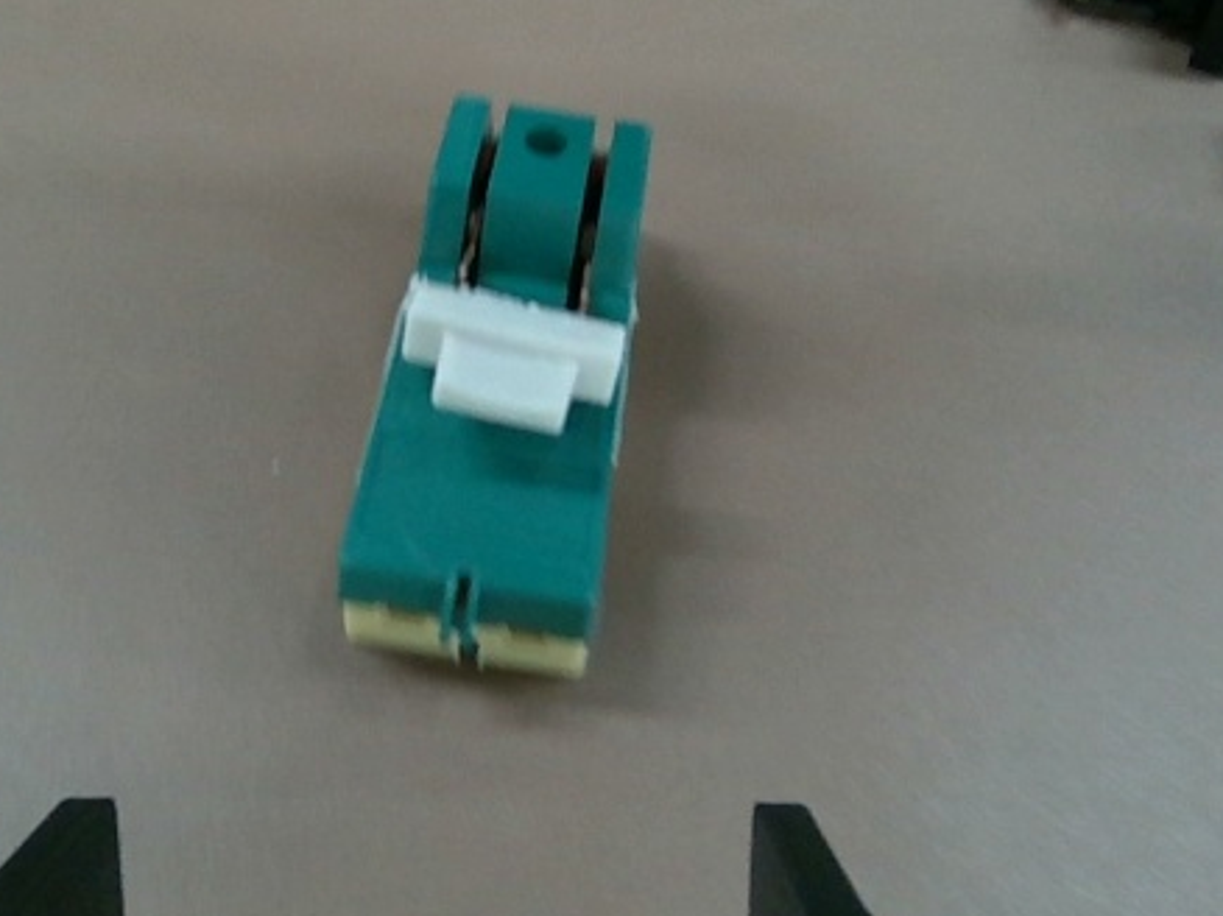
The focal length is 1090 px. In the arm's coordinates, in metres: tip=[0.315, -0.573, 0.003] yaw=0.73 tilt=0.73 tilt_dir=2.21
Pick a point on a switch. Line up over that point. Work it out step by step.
Switch: at (501, 425)
Going straight down, the gripper lands at: (434, 890)
Gap right in the picture ≈ 0.010 m
Gap up in the picture ≈ 0.071 m
Picture right, in the arm's axes = (cos(yaw), sin(yaw)) = (cos(0.73), sin(0.73)) = (0.745, 0.667)
Picture up, in the arm's axes = (-sin(yaw), cos(yaw)) = (-0.667, 0.745)
Move = gap right × picture right + gap up × picture up = 0.010 × (0.745, 0.667) + 0.071 × (-0.667, 0.745) = (-0.040, 0.060) m
Goal = tip + move = (0.315, -0.573) + (-0.040, 0.060) = (0.275, -0.513) m
Distance to move = √((-0.040)² + 0.060²) = 0.072 m
Lined up before the move (within 0.02 m)? 0.072 ≥ 0.02, so no
